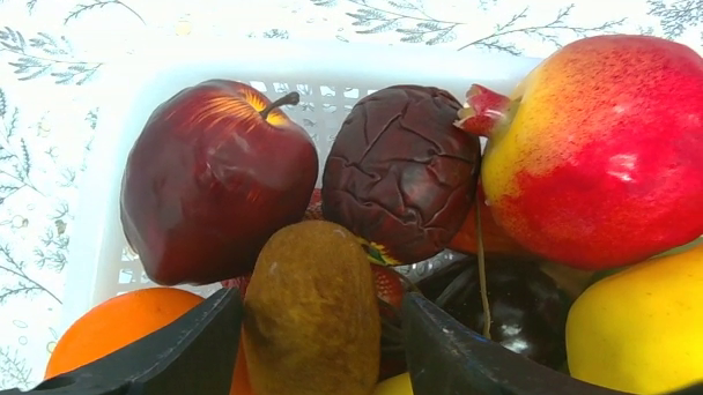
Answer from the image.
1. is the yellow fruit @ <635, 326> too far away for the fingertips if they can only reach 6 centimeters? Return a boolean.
true
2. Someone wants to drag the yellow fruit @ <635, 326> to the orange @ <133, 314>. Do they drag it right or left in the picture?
left
